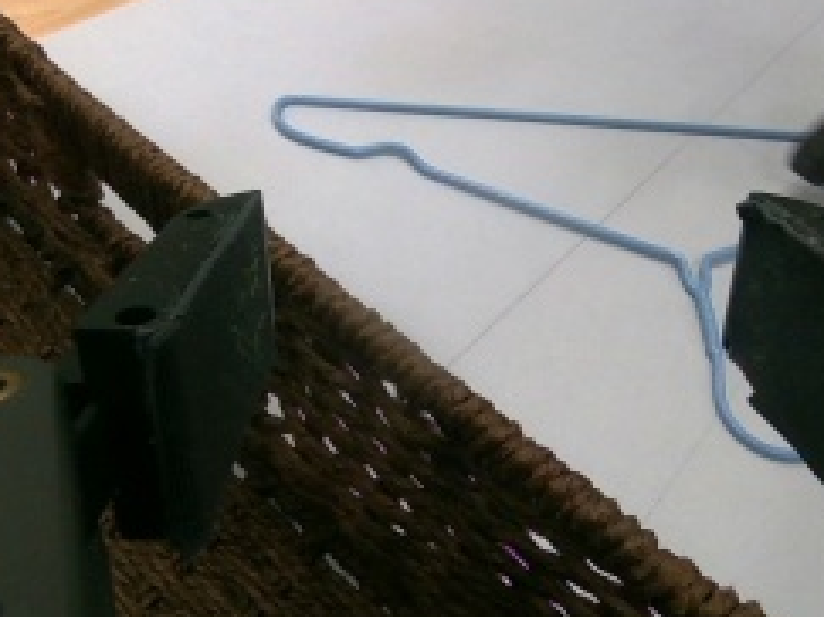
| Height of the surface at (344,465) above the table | 6.4 centimetres |
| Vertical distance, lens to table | 23.8 centimetres |
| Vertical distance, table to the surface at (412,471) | 8.4 centimetres |
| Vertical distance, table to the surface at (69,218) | 5.6 centimetres |
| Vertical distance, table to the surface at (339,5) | 0.0 centimetres |
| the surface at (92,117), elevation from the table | 10.8 centimetres |
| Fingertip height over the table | 15.8 centimetres |
